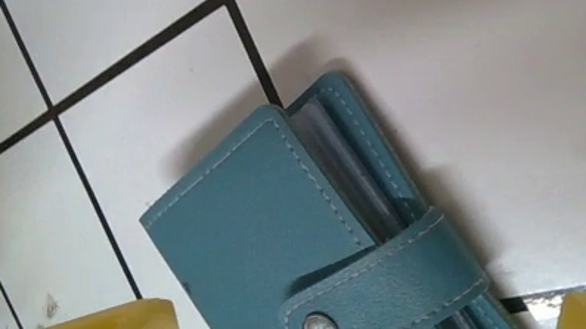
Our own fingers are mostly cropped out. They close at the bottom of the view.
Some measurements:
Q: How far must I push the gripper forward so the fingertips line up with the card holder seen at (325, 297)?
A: roughly 3.8 centimeters
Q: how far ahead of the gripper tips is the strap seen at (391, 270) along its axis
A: roughly 3.4 centimeters
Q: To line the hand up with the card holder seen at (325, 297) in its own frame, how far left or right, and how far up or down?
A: 0.9 centimeters to the left, 3.1 centimeters down
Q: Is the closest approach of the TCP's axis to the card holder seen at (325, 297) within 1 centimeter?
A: nope
